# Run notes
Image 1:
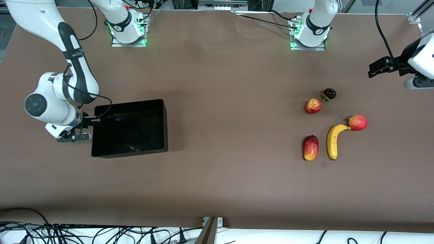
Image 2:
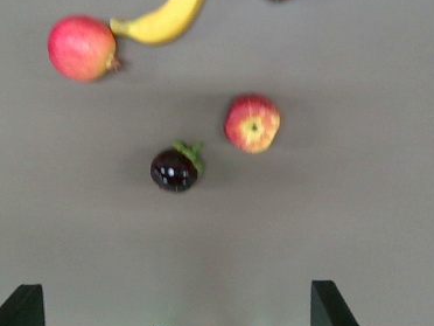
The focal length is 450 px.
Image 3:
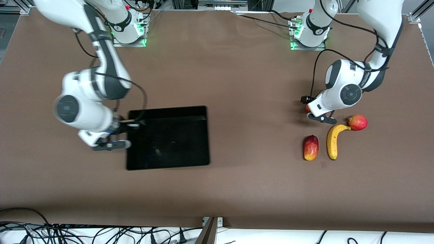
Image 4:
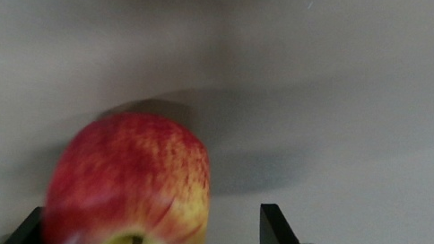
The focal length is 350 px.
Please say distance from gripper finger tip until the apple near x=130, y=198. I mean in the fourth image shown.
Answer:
52 mm
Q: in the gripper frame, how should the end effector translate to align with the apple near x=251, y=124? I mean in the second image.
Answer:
59 mm to the right, 27 mm up
